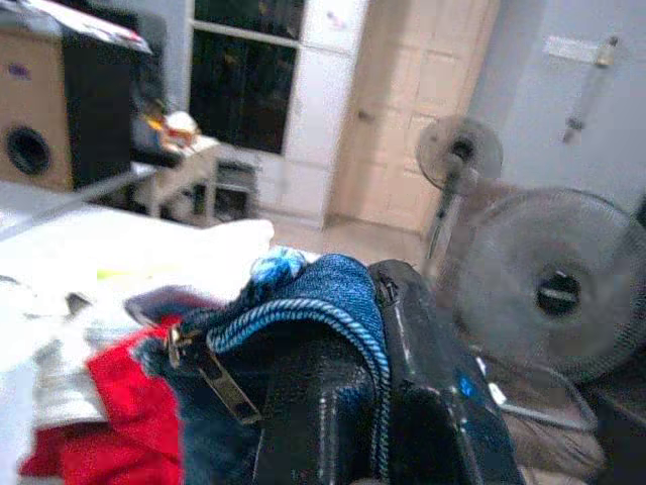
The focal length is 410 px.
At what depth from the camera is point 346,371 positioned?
0.059 m

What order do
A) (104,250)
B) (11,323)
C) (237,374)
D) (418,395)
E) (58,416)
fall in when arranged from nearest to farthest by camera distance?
(418,395) < (237,374) < (58,416) < (11,323) < (104,250)

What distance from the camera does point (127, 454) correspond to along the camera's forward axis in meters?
0.327

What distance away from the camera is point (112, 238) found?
80.4cm

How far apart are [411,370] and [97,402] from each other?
1.123ft

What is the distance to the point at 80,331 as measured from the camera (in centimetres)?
34.6

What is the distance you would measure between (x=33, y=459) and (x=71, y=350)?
0.112 metres

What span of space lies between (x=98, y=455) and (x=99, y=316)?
0.111 metres

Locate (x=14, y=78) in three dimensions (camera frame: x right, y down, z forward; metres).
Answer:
(-0.639, -0.337, 0.832)

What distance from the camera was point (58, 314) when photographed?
0.558 m

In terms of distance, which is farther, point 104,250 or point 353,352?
point 104,250

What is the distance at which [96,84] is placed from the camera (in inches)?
36.53

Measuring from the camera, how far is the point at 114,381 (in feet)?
1.072

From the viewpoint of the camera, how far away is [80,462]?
0.330 meters

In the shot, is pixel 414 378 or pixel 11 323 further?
pixel 11 323

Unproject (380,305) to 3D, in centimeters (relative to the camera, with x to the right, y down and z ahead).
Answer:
(0.9, 1.1, 7.0)

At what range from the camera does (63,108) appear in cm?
84.5

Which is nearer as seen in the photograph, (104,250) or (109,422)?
(109,422)

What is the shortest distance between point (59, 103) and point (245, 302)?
0.982m

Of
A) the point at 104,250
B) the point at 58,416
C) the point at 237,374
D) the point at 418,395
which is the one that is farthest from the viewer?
the point at 104,250

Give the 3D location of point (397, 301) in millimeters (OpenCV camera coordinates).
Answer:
(12, 10, 69)

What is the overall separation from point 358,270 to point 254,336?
0.074 ft
